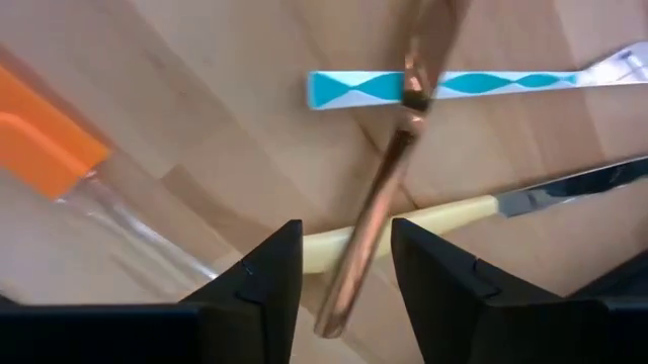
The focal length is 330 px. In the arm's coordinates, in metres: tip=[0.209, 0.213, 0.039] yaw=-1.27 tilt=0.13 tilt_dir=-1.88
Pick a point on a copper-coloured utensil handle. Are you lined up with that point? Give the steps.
Copper-coloured utensil handle: at (380, 211)
Where the gripper would land: (335, 178)
Offset right in the image: about 0.020 m
Offset up in the image: about -0.014 m
Image right, in the arm's axes = (cos(yaw), sin(yaw)) = (cos(-1.27), sin(-1.27)) = (0.296, -0.955)
Image up, in the arm's axes = (-sin(yaw), cos(yaw)) = (0.955, 0.296)
Move = offset right * image right + offset up * image up = 0.020 * (0.296, -0.955) + (-0.014) * (0.955, 0.296) = (-0.007, -0.023) m
Target = tip + move = (0.209, 0.213) + (-0.007, -0.023) = (0.202, 0.190) m
Length of the move = sqrt((-0.007)^2 + (-0.023)^2) = 0.024 m
Lined up (within 0.02 m)? 0.024 >= 0.02, so no
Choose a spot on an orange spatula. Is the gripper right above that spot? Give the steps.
Orange spatula: at (46, 147)
Where the gripper would land: (335, 178)
Offset right in the image: about -0.112 m
Offset up in the image: about 0.021 m
Image right, in the arm's axes = (cos(yaw), sin(yaw)) = (cos(-1.27), sin(-1.27)) = (0.296, -0.955)
Image up, in the arm's axes = (-sin(yaw), cos(yaw)) = (0.955, 0.296)
Move = offset right * image right + offset up * image up = -0.112 * (0.296, -0.955) + 0.021 * (0.955, 0.296) = (-0.013, 0.113) m
Target = tip + move = (0.209, 0.213) + (-0.013, 0.113) = (0.196, 0.326) m
Length of the move = sqrt((-0.013)^2 + 0.113^2) = 0.114 m
Lined up (within 0.02 m)? 0.114 >= 0.02, so no
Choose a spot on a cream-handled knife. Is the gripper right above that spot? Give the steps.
Cream-handled knife: at (444, 218)
Where the gripper would land: (335, 178)
Offset right in the image: about 0.055 m
Offset up in the image: about -0.022 m
Image right, in the arm's axes = (cos(yaw), sin(yaw)) = (cos(-1.27), sin(-1.27)) = (0.296, -0.955)
Image up, in the arm's axes = (-sin(yaw), cos(yaw)) = (0.955, 0.296)
Move = offset right * image right + offset up * image up = 0.055 * (0.296, -0.955) + (-0.022) * (0.955, 0.296) = (-0.005, -0.059) m
Target = tip + move = (0.209, 0.213) + (-0.005, -0.059) = (0.204, 0.154) m
Length of the move = sqrt((-0.005)^2 + (-0.059)^2) = 0.059 m
Lined up (within 0.02 m)? 0.059 >= 0.02, so no
